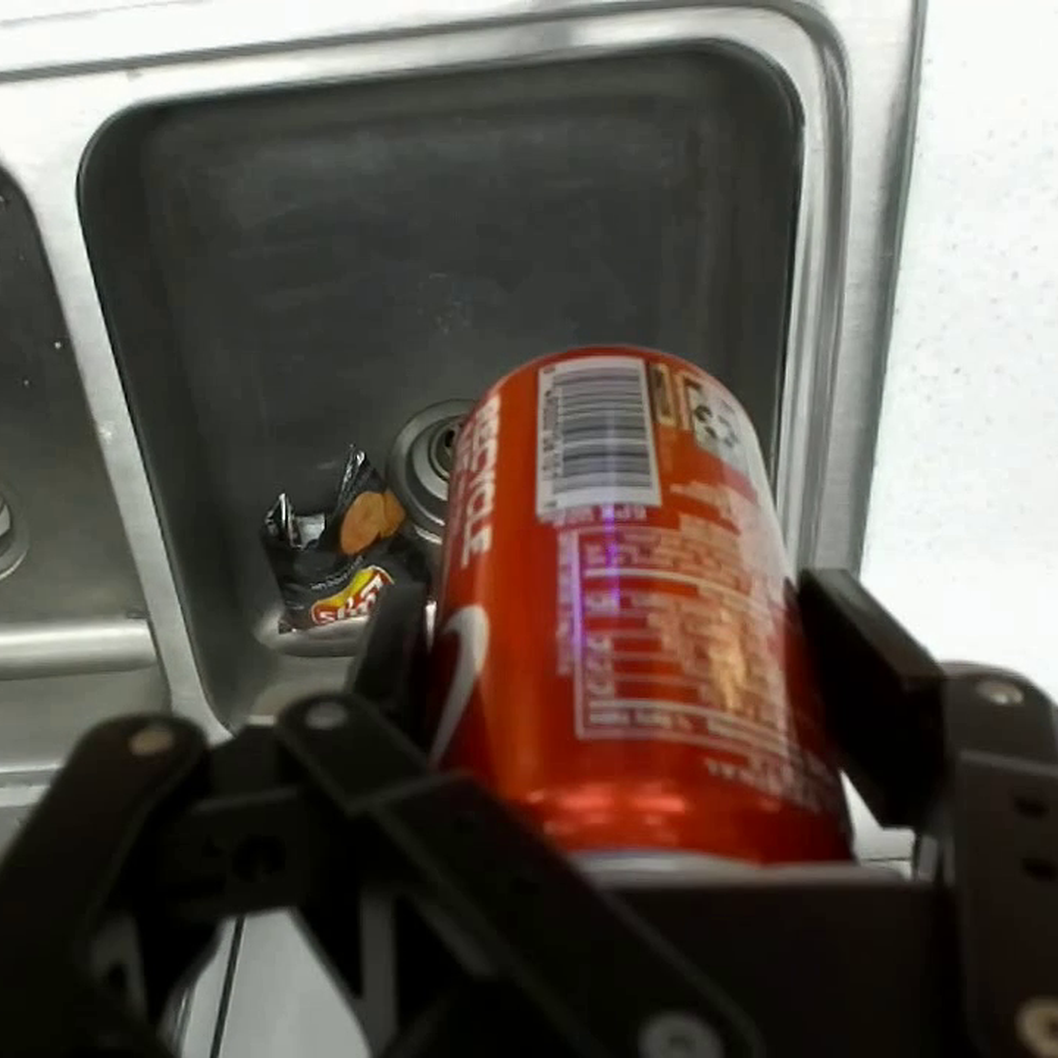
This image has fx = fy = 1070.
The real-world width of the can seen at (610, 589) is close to 4.9 centimeters.
